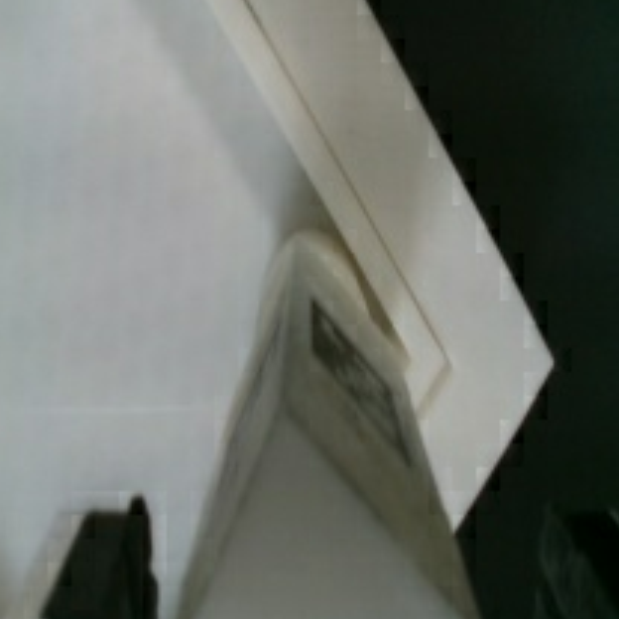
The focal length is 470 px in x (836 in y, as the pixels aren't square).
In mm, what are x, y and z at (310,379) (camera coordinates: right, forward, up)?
(0, 67, -6)

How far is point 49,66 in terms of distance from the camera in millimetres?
138

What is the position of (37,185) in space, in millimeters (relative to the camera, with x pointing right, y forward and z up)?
(-82, 142, 21)

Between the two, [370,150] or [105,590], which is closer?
[105,590]

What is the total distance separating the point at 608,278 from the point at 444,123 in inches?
2.43

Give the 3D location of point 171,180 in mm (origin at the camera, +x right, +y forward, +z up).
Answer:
(-42, 143, 22)

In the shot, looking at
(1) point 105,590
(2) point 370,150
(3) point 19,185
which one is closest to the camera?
(1) point 105,590

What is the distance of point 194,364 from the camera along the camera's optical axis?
5.89 inches

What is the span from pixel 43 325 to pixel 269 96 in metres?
0.085

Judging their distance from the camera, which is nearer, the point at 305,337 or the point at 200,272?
the point at 305,337

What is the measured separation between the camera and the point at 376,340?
0.114 metres

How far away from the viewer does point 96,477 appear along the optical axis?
154mm

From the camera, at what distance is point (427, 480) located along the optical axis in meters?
0.080

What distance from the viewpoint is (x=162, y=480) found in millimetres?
154

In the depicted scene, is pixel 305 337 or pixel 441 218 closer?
pixel 305 337

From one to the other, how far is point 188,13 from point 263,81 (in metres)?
0.035

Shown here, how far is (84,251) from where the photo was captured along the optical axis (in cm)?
14.5

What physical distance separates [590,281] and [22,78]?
0.588 ft

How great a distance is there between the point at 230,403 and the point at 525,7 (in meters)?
0.114

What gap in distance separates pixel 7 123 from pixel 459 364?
0.448 ft

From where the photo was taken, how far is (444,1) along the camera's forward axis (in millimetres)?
141

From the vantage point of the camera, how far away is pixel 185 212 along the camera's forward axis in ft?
0.473

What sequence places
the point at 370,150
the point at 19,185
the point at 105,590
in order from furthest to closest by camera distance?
the point at 19,185
the point at 370,150
the point at 105,590
